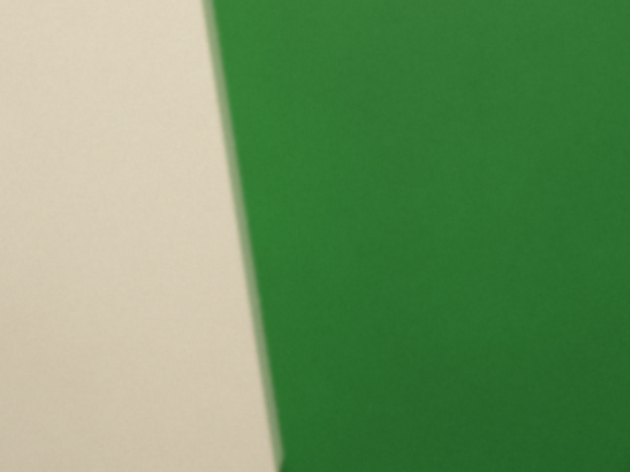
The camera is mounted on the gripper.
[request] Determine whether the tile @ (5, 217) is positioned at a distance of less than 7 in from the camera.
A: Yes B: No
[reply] A
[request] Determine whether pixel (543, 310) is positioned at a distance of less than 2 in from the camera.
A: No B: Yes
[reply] A
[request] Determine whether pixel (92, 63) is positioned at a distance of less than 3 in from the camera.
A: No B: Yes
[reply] A
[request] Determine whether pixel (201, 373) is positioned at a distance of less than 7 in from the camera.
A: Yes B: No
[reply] A
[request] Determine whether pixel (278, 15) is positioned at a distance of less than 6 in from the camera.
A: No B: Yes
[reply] B
